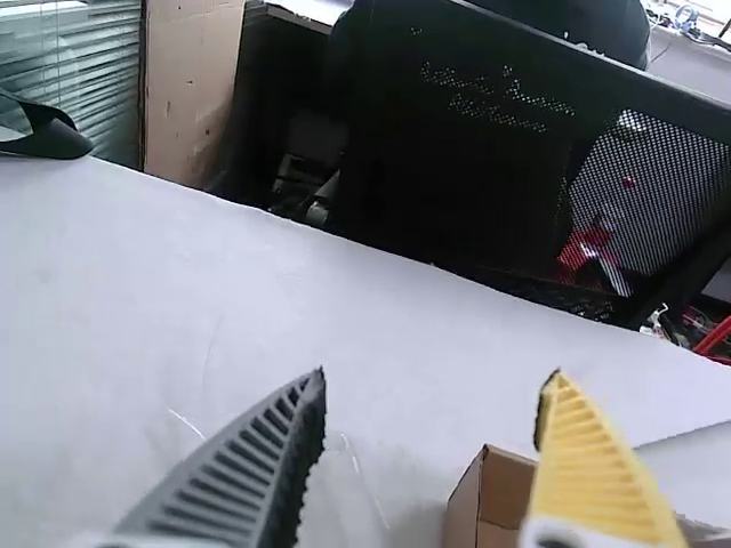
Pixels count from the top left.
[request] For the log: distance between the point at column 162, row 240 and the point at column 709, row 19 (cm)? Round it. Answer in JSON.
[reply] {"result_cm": 263}
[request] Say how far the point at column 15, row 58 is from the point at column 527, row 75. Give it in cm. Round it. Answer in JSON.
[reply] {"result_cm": 81}
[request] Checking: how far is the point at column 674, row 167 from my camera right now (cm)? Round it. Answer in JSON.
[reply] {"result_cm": 59}
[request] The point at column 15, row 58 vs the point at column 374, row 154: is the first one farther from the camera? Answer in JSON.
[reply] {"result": true}
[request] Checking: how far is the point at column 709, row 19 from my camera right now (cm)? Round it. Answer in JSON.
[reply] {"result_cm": 219}
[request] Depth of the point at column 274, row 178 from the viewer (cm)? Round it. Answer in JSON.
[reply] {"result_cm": 220}
